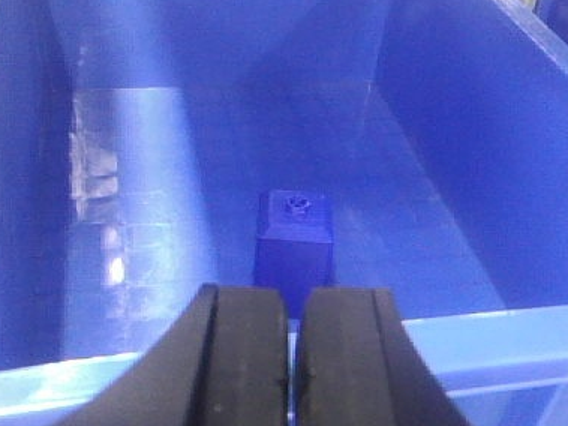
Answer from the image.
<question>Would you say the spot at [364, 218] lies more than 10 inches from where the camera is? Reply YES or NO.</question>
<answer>YES</answer>
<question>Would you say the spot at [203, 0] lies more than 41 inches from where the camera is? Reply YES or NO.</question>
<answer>NO</answer>
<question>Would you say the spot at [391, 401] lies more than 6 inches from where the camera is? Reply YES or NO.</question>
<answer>NO</answer>
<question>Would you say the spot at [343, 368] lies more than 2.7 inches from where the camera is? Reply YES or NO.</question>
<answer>YES</answer>
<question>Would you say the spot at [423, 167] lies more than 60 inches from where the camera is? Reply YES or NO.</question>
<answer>NO</answer>
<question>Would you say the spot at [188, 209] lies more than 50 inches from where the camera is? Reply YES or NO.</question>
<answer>NO</answer>
